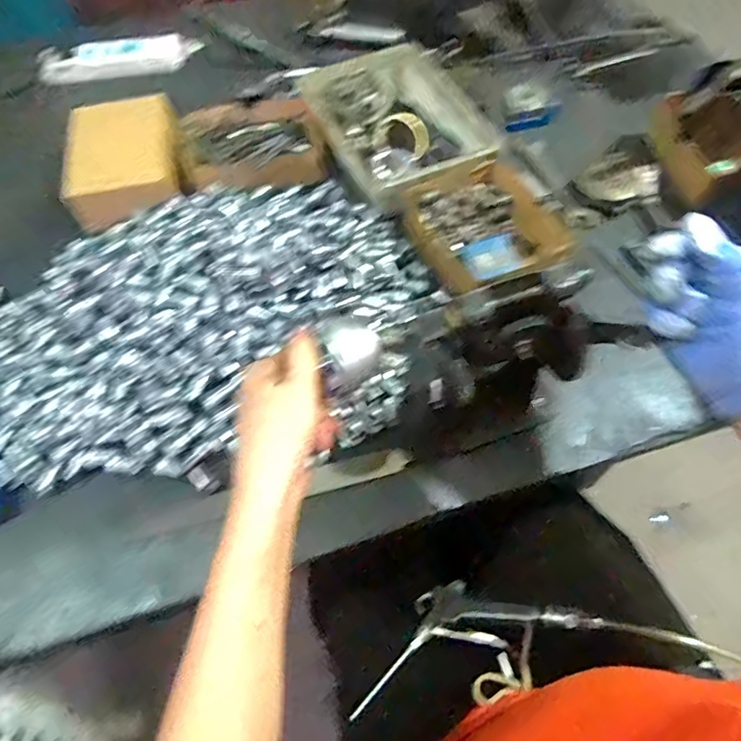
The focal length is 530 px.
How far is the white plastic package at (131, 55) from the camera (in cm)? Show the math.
Edge pixels: (38, 66), (203, 46)
True size ≈ 25.6 cm
Apparent size = √((203 - 38)² + (66 - 46)²) = 166 px
Depth = focal length × true size / apparent size = 530 × 25.6 / 166 = 81.7 cm
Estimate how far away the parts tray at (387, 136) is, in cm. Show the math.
Edge pixels: (310, 72), (390, 210)
True size ≈ 20.1 cm
Apparent size = √((390 - 310)² + (210 - 72)²) = 160 px
Depth = focal length × true size / apparent size = 530 × 20.1 / 160 = 66.6 cm
